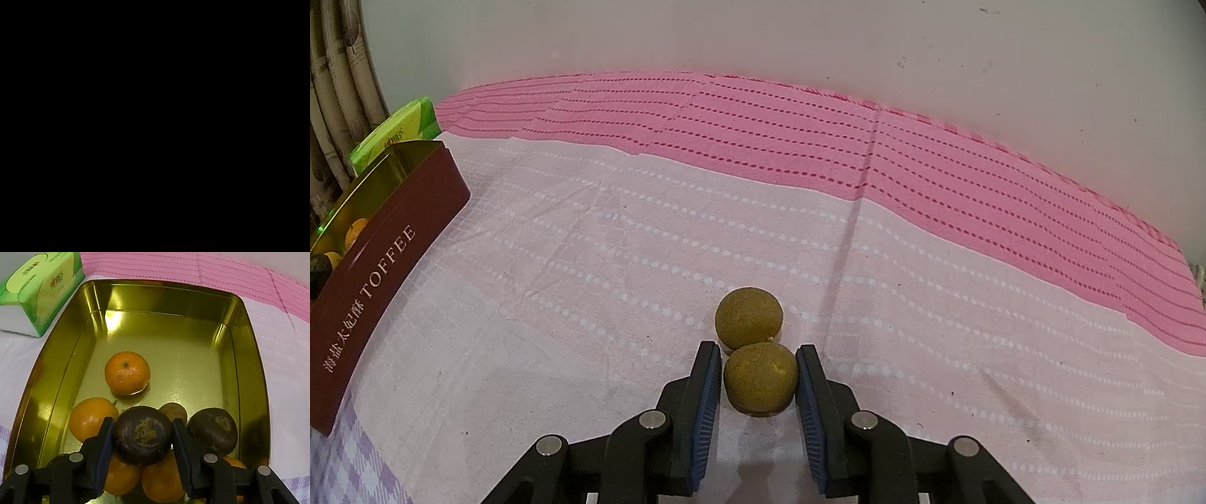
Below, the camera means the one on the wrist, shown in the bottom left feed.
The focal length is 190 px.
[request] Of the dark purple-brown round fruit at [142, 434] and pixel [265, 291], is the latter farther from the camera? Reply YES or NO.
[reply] YES.
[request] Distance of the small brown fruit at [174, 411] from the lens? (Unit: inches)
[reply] About 5.5 in.
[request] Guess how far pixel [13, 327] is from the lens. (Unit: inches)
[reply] About 7.3 in.
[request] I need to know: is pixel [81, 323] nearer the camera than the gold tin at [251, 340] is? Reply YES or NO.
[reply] NO.
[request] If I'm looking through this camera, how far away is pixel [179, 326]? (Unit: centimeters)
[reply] About 20.4 cm.
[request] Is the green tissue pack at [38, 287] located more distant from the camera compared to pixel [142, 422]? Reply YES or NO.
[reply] YES.
